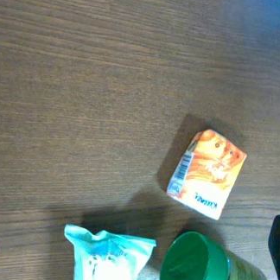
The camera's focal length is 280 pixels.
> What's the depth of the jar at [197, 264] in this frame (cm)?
Roughly 24.5 centimeters.
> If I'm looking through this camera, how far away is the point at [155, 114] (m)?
Maybe 0.283 meters.
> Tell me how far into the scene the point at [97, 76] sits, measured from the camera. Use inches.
It's 10.4 inches away.
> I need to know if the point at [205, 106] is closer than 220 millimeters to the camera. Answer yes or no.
No
